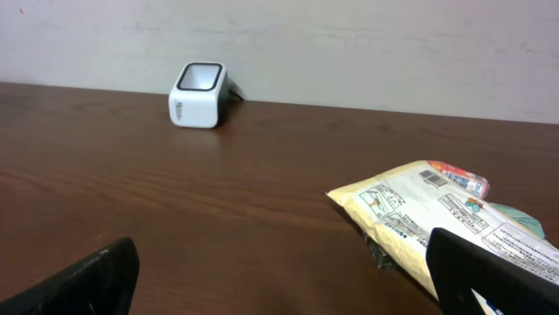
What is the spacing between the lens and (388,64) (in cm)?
53.2

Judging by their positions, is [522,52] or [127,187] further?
[522,52]

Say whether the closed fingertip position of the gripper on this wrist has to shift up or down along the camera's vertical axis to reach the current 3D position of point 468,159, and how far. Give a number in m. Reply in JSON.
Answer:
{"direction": "up", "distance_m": 0.030}

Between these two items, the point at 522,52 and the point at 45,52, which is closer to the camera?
the point at 522,52

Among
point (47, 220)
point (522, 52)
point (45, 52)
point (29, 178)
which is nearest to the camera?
point (47, 220)

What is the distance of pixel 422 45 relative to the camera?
0.505m

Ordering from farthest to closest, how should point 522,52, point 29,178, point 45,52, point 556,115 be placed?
point 45,52
point 556,115
point 522,52
point 29,178

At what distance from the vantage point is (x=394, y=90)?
0.556 m

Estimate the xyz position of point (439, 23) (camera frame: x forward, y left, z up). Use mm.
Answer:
(483, -280, 229)

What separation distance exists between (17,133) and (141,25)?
299 millimetres

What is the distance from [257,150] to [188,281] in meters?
0.233

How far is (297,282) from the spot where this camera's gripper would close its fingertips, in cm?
18.7

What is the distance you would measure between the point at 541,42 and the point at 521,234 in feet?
1.369

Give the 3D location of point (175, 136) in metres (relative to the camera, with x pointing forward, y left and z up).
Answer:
(0.489, 0.174, 0.033)

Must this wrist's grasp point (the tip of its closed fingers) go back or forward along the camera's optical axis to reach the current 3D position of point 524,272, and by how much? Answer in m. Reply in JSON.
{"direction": "back", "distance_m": 0.028}

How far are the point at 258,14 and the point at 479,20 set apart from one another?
0.379 meters

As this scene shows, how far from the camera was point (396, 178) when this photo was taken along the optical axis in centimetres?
29.6

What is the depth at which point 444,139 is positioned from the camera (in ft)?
1.589

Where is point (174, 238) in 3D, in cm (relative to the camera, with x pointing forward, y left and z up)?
(30.3, 11.0, -8.8)

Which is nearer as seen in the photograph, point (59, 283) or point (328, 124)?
point (59, 283)

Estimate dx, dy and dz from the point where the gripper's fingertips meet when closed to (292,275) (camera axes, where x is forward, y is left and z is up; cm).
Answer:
(17.3, -1.5, -7.8)

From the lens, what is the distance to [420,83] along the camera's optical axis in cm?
54.0

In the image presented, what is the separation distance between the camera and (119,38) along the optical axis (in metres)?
0.590

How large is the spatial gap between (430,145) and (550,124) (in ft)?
0.905

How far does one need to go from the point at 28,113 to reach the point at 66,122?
10.9cm

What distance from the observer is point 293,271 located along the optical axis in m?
0.271

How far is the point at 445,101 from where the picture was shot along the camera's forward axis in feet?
1.805
